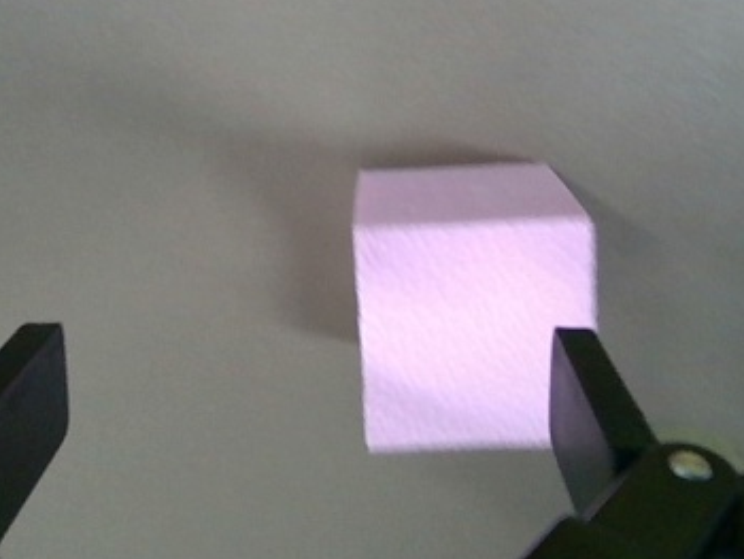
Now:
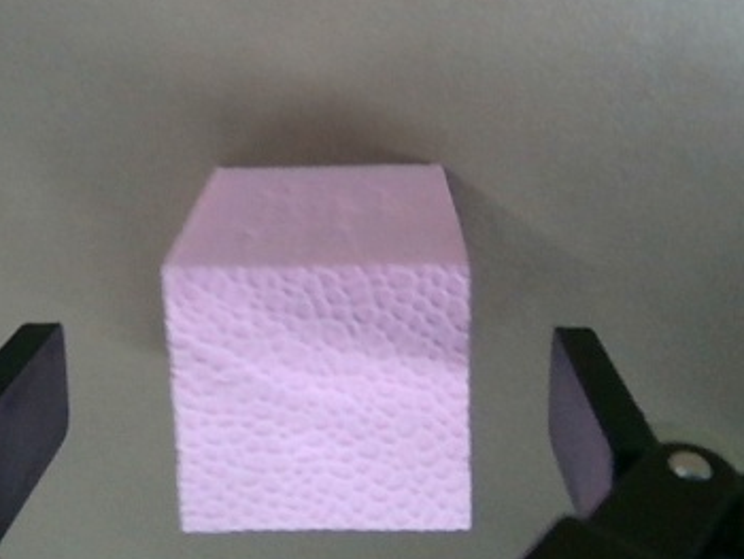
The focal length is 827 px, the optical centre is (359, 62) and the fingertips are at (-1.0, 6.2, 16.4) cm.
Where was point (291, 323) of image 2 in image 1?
[453, 270]
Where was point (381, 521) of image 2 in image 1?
[529, 440]
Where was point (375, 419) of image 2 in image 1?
[522, 352]
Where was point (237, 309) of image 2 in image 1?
[410, 259]
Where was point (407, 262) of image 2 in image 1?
[542, 218]
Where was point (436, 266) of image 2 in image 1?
[566, 221]
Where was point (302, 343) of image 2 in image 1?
[462, 287]
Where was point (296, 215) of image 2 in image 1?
[440, 196]
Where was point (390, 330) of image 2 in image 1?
[532, 275]
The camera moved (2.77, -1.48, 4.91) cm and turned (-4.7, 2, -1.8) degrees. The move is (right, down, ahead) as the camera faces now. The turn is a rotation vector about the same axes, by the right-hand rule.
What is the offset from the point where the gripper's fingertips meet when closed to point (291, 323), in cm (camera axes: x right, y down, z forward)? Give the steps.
Match in image 1: (453, 270)
Lens distortion: small
With the camera's turn undone = (453, 270) rotated by (4.7, -2, 1.8) degrees = (417, 201)
Disparity in x = 417 - 291 = 126 px
Pixels from centre = 417 - 359 = 58 px
Depth = (focal length · move right - pixels from centre · move ahead) / disparity = (827 · 2.77 - 58 · 4.91) / 126 = (2290.79 - 284.78) / 126 = 2006.01 / 126 = 15.9 cm
Right of the camera = (x - centre x) · depth / focal length = (291 - 359) · 15.9 / 827 = -1.3 cm
Down from the camera = (y - centre y) · depth / focal length = (323 - 62) · 15.9 / 827 = 5.0 cm
From the fingertips = (right, down, depth) - fingertips = (-1.3, 5.0, 15.9) - (-1.0, 6.2, 16.4) = (-0.3, -1.2, -0.5) cm
Is that point where the fingertips would close? maybe
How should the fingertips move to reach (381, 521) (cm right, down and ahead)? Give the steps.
Match in image 1: (529, 440)
Lens distortion: small
With the camera's turn undone = (529, 440) rotated by (4.7, -2, 1.8) degrees = (484, 363)
Disparity in y = 363 - 521 = -158 px
Pixels from centre = 363 - 62 = 301 px
Depth = (focal length · move down - pixels from centre · move ahead) / disparity = (827 · (-1.48) - 301 · 4.91) / (-158) = (-1223.96 - 1477.91) / (-158) = -2701.87 / (-158) = 17.1 cm
Right of the camera = (x - centre x) · depth / focal length = (381 - 359) · 17.1 / 827 = 0.5 cm
Down from the camera = (y - centre y) · depth / focal length = (521 - 62) · 17.1 / 827 = 9.5 cm
From the fingertips = (right, down, depth) - fingertips = (0.5, 9.5, 17.1) - (-1.0, 6.2, 16.4) = (1.5, 3.3, 0.7) cm
Is that point where the fingertips would close? no
